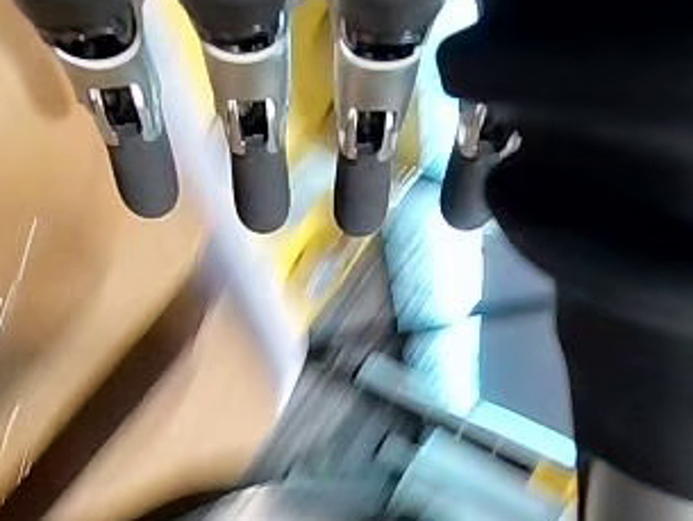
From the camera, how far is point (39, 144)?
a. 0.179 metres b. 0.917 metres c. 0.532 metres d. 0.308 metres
a
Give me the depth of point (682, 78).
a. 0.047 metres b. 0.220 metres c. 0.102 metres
a
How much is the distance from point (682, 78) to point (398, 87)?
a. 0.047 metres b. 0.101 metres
b
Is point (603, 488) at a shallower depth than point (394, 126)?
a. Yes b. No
a
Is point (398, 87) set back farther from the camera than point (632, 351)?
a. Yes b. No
a
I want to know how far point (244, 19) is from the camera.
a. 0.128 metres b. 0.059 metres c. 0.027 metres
a
